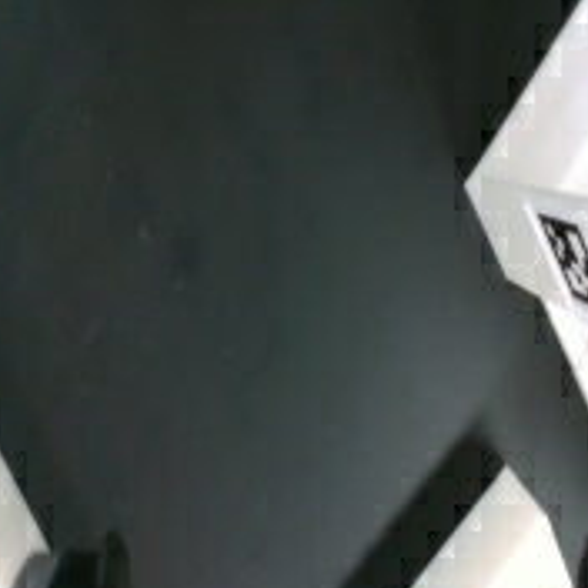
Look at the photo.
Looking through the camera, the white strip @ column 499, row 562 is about 19.0cm away.
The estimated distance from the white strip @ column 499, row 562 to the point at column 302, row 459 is 7.7cm.
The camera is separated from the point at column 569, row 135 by 20.1cm.
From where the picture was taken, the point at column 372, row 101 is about 19.5cm away.
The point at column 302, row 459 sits 20.7cm from the camera.
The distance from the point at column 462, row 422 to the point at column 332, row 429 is 5.4cm.
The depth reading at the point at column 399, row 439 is 21.0cm.
